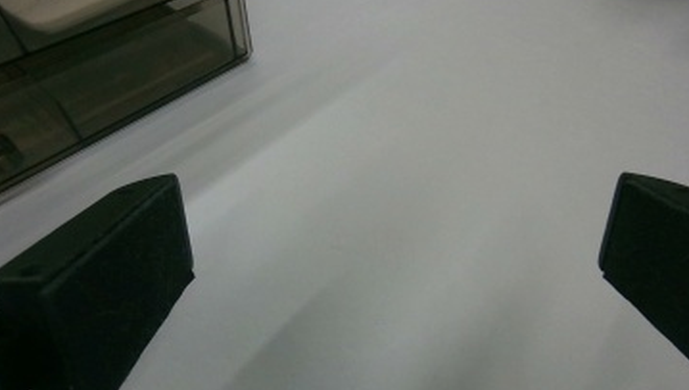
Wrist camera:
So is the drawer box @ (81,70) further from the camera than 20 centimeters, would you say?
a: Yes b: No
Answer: b
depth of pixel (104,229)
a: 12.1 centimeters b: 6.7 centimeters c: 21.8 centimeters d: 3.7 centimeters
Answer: b
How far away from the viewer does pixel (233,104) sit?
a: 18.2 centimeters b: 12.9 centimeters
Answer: a
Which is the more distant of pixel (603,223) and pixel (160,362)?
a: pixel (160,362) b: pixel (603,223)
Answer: b
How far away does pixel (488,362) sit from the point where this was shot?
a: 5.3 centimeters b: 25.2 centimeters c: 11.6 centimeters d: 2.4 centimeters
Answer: c
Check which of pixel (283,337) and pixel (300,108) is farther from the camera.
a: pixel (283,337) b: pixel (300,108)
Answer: b
